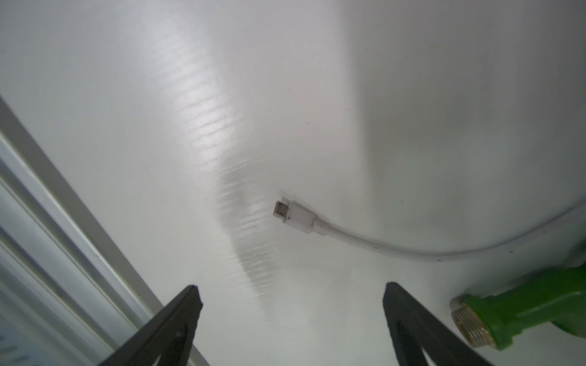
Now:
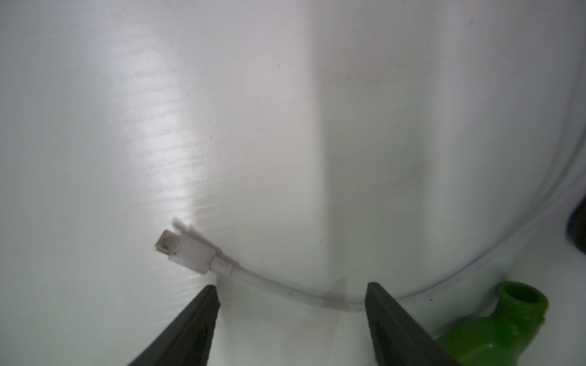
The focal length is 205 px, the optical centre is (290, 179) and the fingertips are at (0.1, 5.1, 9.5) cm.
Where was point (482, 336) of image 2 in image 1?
[569, 285]
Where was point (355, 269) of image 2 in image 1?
[433, 227]
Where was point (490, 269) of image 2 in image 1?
[581, 222]
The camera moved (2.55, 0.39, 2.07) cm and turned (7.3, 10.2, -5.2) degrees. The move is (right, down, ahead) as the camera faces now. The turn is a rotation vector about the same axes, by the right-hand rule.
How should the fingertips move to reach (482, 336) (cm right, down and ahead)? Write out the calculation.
Same point in image 1: (569, 285)
Lens distortion: small, but non-square pixels can throw off triangulation
Depth by eye: about 12.0 cm
Right of the camera: about 11.2 cm
Down from the camera: about 8.6 cm
Offset = (right, down, depth) - fingertips = (11.2, 8.6, 12.0) - (0.1, 5.1, 9.5) = (11.1, 3.5, 2.5) cm
Is that point where the fingertips would close? no
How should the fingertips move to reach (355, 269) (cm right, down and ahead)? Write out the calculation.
Same point in image 1: (433, 227)
Lens distortion: small
Without the rotation = (433, 227) rotated by (-7.3, -10.2, 5.2) degrees = (383, 260)
Shift in x = 383 - 355 = 28 px
Pixels from centre = 383 - 290 = 93 px
Depth = (focal length * move right - pixels from centre * move ahead) / shift = (205 * 2.55 - 93 * 2.07) / 28 = (522.75 - 192.51) / 28 = 330.24 / 28 = 11.8 cm
Right of the camera: about 3.8 cm
Down from the camera: about 4.8 cm
Offset = (right, down, depth) - fingertips = (3.8, 4.8, 11.8) - (0.1, 5.1, 9.5) = (3.7, -0.3, 2.3) cm
Is that point where the fingertips would close? no
